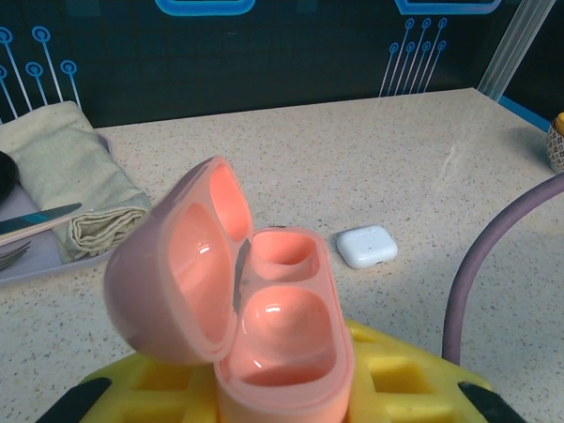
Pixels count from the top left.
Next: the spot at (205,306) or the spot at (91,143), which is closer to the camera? spot at (205,306)
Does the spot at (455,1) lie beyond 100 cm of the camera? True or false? False.
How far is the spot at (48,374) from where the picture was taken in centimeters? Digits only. 26.6
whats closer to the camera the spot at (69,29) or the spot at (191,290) spot at (191,290)
